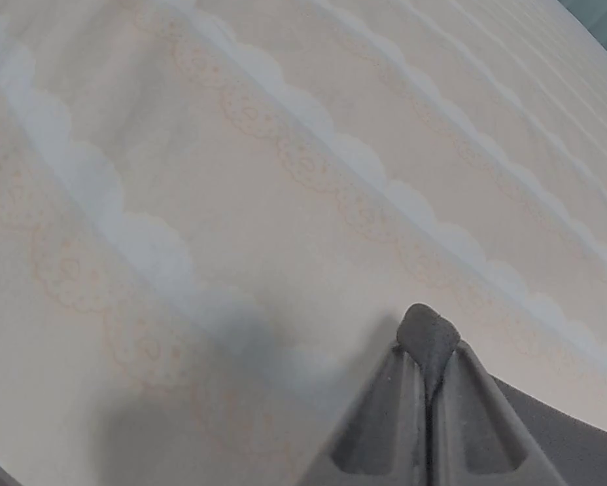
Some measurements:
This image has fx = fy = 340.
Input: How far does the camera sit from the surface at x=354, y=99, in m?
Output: Approx. 0.151 meters.
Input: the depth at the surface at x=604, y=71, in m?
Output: Approx. 0.439 meters.
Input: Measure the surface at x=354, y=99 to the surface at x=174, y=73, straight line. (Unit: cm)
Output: Approx. 7.9 centimeters.
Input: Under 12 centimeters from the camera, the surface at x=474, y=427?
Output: Yes.
